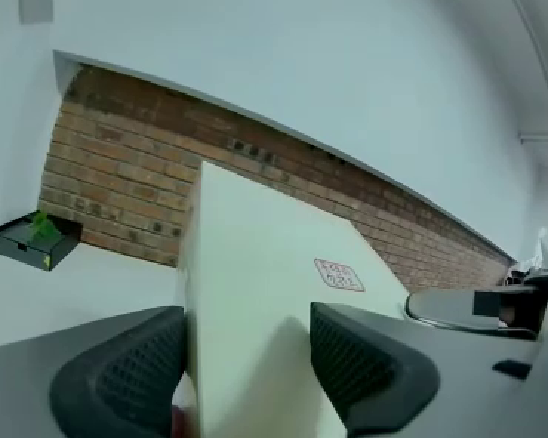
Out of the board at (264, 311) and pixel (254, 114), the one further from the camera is pixel (254, 114).
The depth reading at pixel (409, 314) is 5.8 inches.
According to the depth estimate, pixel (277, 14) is 26.6 inches from the camera.
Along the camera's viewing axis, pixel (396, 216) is 53.7 inches out.
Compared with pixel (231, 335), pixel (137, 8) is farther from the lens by 15.7 inches.
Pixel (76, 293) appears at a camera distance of 19.6 inches.
